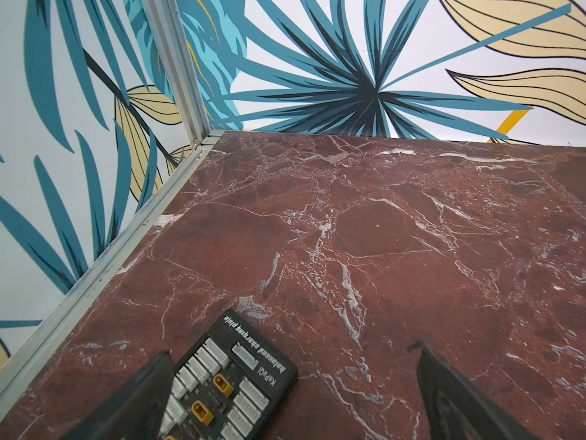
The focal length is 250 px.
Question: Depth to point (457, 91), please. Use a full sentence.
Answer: Judging by eye, point (457, 91) is 36.2 centimetres from the camera.

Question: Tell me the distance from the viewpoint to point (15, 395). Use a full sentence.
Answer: Looking through the camera, point (15, 395) is about 17.4 centimetres away.

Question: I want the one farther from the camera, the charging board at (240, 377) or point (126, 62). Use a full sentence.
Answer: Measured from the camera, the farther of the charging board at (240, 377) and point (126, 62) is point (126, 62).

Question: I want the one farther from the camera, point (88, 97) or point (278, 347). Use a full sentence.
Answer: Of point (88, 97) and point (278, 347), the more distant from the viewpoint is point (88, 97).

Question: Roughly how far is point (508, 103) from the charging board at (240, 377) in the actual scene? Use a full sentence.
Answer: The distance of point (508, 103) from the charging board at (240, 377) is about 47.8 centimetres.

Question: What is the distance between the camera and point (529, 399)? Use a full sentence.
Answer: The camera's distance to point (529, 399) comes out to 15.5 centimetres.

